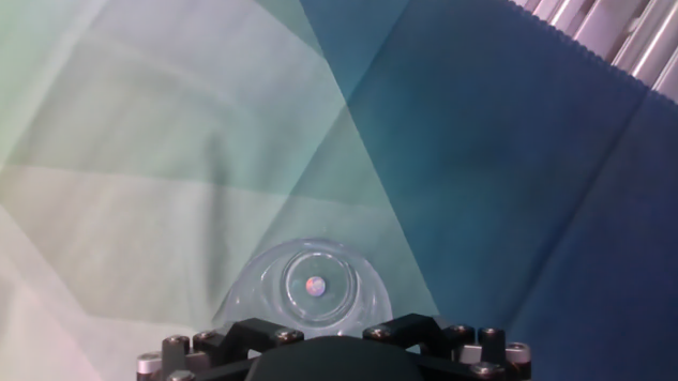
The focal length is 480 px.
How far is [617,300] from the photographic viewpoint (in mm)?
390

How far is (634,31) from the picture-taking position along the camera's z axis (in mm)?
401

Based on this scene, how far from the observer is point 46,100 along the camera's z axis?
0.40 meters

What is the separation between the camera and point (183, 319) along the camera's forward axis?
391 millimetres

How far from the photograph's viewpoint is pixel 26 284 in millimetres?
391

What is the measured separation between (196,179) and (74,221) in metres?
0.10

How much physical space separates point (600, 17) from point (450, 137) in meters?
0.16

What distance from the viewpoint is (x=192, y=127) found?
15.67 inches

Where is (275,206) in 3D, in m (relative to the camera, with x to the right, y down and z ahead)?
(-0.052, 0.013, 0.395)

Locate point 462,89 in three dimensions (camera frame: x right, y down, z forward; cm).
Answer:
(10.2, -8.4, 39.8)

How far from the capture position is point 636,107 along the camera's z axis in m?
0.40

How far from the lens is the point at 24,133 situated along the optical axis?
15.65 inches

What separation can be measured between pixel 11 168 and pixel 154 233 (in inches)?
5.07

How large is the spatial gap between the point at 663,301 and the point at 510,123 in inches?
7.40

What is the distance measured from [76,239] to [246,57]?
20.2 cm

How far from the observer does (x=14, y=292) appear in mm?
391

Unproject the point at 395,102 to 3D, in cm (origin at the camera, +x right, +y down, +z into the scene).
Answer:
(4.7, -7.3, 39.8)

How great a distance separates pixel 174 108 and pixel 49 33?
12.0 centimetres
